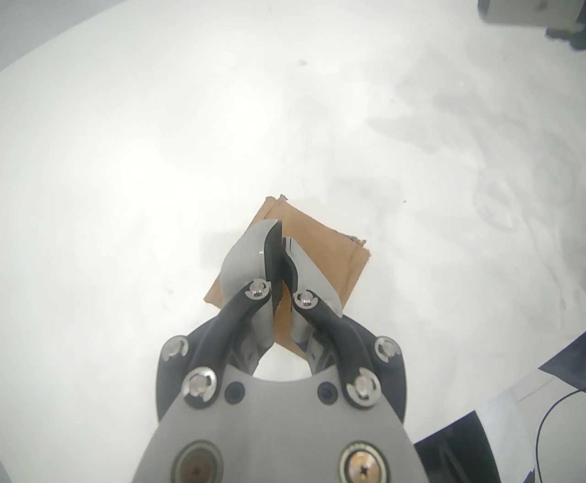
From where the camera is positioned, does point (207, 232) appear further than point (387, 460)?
Yes

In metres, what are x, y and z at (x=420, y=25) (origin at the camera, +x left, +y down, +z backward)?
(-0.163, -0.259, -0.239)

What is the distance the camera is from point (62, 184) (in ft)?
0.741

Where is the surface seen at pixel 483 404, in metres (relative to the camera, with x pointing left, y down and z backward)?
(-0.212, 0.174, -0.212)

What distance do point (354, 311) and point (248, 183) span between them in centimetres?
16.9

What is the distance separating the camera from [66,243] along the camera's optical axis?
222 millimetres

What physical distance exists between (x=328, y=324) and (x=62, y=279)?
0.289m

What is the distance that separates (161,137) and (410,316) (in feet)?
1.053

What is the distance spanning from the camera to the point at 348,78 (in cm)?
23.4

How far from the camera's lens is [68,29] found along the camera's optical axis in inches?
9.37

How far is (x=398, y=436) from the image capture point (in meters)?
0.051

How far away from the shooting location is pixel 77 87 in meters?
0.233

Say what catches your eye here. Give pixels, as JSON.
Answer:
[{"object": "carton", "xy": [333, 249]}]

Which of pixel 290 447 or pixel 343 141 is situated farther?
pixel 343 141

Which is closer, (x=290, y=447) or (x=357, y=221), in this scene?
(x=290, y=447)

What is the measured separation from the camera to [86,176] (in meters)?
0.226

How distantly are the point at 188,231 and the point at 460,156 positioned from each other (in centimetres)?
30.1

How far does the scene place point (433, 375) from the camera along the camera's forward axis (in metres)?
0.214
